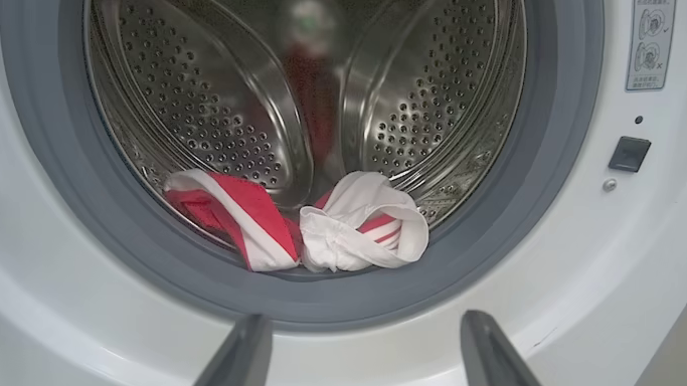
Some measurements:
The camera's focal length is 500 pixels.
The camera sees pixel [331, 333] at a depth of 37.4 cm.
Checking pixel [602, 102] against pixel [542, 298], the one with less depth is pixel [602, 102].
The picture puts pixel [587, 223] at a depth of 33.7 cm.
